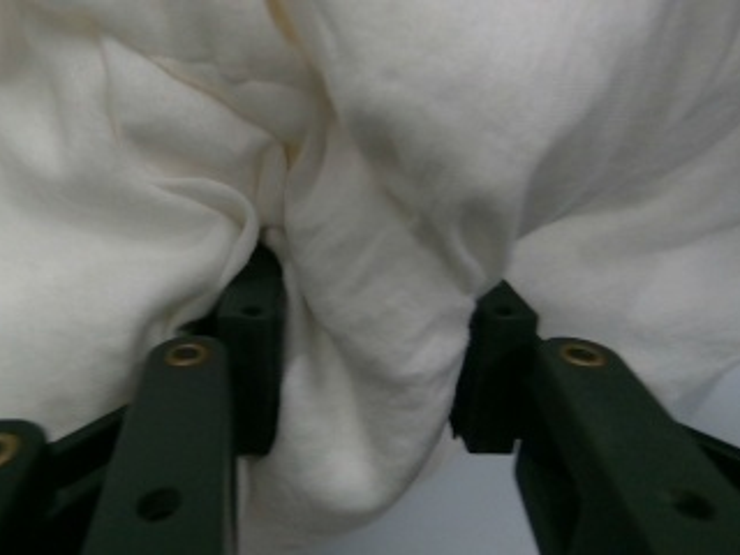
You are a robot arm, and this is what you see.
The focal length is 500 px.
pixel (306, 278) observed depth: 0.081 m
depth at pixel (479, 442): 0.089 m
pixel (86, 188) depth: 0.081 m
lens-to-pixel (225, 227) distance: 0.086 m
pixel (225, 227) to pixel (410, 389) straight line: 0.042 m
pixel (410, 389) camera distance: 0.078 m
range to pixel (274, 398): 0.082 m
